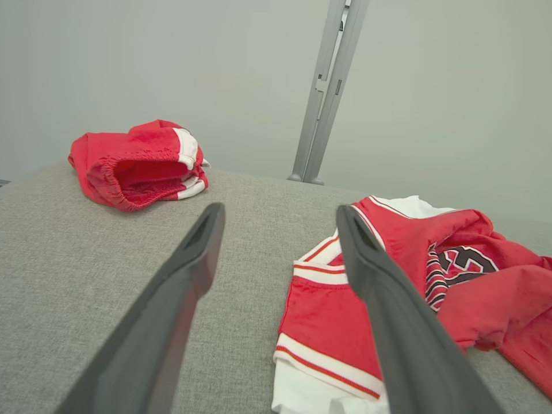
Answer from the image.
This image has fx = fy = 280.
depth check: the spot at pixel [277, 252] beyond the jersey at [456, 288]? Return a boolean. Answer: True
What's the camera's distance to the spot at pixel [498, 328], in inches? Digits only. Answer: 7.4
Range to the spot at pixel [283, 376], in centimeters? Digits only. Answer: 18.7
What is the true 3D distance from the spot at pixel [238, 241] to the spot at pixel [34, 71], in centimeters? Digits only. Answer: 73.1
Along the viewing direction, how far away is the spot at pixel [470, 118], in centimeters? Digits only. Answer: 69.2
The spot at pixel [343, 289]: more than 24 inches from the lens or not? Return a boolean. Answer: False
